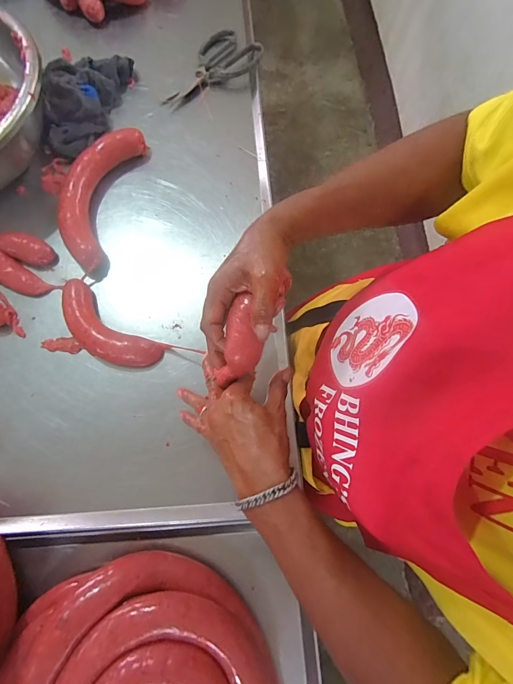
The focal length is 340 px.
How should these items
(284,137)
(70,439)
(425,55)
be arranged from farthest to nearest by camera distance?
(284,137), (425,55), (70,439)

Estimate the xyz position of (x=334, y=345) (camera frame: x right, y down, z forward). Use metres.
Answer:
(0.075, 0.004, 0.339)

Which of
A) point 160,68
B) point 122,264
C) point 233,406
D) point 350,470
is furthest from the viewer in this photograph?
point 160,68

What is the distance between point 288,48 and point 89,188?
5.724ft

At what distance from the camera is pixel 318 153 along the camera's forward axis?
1585 millimetres

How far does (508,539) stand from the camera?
0.187m

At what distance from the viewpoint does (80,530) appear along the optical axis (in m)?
0.412

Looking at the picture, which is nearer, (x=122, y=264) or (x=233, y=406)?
(x=233, y=406)

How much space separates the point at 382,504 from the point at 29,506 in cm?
43.3

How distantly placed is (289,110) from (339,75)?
0.326m

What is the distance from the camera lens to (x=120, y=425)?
1.490ft

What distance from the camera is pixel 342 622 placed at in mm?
265

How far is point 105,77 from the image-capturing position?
573mm

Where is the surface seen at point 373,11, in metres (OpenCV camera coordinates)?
(0.526, -1.510, 1.590)

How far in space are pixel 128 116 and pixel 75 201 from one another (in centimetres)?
21.3

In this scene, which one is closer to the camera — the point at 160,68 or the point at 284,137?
the point at 160,68

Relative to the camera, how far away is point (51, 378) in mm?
466

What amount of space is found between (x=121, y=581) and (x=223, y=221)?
507 mm

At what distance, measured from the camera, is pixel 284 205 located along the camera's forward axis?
342 millimetres

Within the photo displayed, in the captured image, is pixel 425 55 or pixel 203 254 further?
pixel 425 55

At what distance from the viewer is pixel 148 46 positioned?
0.626 meters

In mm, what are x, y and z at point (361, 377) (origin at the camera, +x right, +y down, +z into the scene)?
(83, 29, 276)

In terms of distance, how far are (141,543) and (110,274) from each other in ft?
1.262
